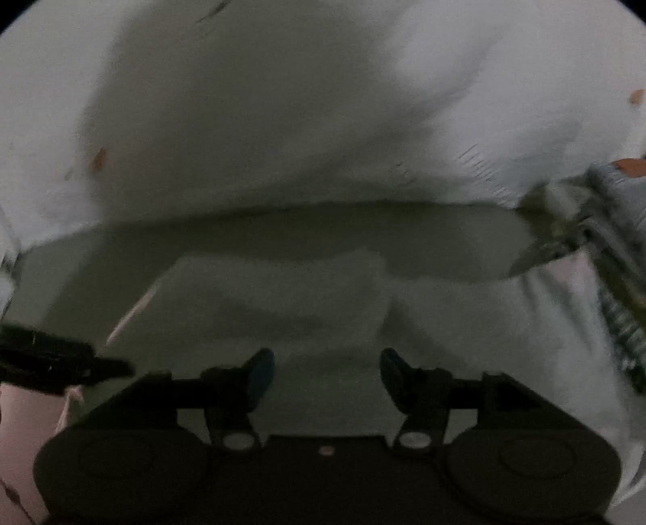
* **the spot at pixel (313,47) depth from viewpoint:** 24.3 centimeters
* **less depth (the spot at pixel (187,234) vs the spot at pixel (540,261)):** the spot at pixel (540,261)
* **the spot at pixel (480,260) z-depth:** 27.4 centimeters
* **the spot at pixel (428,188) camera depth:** 36.8 centimeters
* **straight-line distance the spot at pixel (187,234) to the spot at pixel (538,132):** 49.0 centimeters
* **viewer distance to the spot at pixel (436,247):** 29.8 centimeters
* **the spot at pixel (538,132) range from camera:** 28.0 centimeters
